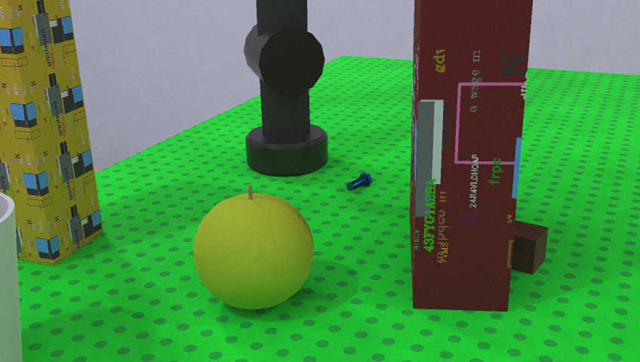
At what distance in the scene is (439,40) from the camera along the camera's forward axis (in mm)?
419

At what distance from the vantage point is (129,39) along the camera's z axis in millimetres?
3041

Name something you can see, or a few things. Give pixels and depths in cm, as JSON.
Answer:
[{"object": "bolt", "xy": [360, 182], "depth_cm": 68.9}]

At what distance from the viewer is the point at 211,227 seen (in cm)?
46.4

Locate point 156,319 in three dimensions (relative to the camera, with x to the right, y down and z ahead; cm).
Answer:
(-11.1, 9.4, 48.2)

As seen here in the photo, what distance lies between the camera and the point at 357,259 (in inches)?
21.89

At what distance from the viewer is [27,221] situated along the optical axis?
551mm

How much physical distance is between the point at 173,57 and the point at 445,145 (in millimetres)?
2740

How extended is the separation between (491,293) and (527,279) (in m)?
0.058

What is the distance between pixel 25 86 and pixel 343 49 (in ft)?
8.129

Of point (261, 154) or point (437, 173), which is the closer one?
point (437, 173)

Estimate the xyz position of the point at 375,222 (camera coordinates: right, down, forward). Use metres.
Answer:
(0.048, 0.036, 0.621)

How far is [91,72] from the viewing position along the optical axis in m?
3.120

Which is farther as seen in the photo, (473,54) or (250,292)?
(250,292)

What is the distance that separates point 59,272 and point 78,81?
150 millimetres

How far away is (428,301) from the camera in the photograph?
1.584 ft

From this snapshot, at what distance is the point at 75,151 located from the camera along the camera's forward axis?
0.567 metres
